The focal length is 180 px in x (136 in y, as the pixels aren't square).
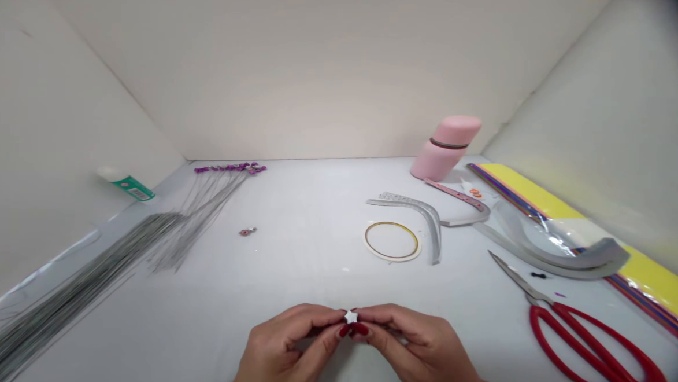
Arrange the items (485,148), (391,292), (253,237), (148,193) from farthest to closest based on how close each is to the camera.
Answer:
1. (485,148)
2. (148,193)
3. (253,237)
4. (391,292)

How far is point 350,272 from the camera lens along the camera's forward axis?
0.827 ft

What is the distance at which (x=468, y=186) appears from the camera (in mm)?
425

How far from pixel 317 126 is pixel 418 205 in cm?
44.3

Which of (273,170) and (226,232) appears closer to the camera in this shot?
(226,232)

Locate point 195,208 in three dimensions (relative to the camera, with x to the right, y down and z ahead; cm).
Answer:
(-27.8, 4.6, 32.0)

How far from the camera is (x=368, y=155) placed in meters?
0.518

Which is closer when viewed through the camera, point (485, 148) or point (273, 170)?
point (273, 170)

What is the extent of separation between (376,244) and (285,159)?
1.179 ft

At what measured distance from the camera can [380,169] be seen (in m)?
0.467

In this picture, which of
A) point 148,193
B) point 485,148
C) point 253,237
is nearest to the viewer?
point 253,237

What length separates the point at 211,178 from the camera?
1.297 ft

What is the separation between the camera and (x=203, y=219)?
30.3 centimetres

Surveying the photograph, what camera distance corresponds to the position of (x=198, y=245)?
0.264 meters

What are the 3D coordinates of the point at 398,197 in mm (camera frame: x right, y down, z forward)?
(120, 18, 382)

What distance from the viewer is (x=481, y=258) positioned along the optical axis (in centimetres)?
28.8

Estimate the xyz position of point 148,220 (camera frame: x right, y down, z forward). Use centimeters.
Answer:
(-33.8, 7.0, 28.5)

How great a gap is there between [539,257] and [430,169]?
9.73 inches

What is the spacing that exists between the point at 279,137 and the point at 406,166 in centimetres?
37.7

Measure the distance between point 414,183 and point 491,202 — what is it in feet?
0.482

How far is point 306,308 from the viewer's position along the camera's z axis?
6.50 inches

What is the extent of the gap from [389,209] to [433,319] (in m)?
0.217

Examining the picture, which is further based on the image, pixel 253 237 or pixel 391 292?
pixel 253 237
